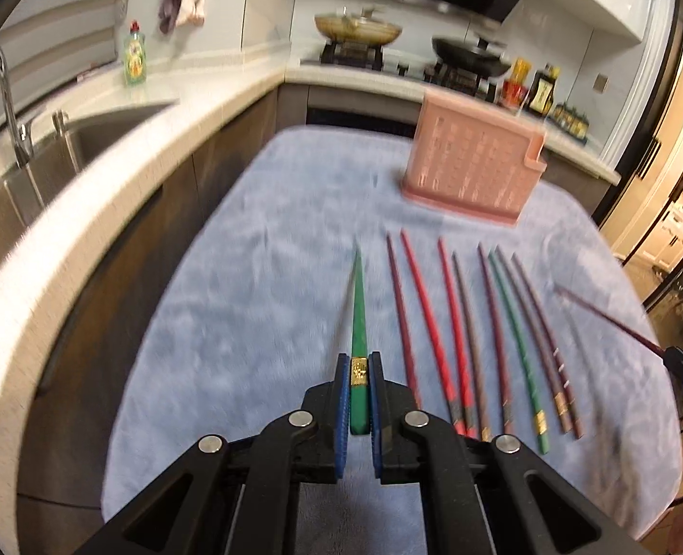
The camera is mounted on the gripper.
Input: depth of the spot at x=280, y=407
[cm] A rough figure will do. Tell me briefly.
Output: Estimated at 20 cm.
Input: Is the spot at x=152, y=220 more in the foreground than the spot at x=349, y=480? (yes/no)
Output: no
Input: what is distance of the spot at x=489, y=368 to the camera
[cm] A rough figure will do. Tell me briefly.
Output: Roughly 23 cm.
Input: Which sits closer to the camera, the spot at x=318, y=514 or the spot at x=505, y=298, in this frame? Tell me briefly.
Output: Pretty sure it's the spot at x=318, y=514.
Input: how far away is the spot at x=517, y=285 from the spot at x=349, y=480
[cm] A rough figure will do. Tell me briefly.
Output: I get 28 cm.
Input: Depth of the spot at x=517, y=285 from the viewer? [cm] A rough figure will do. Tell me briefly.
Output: I'd estimate 31 cm.
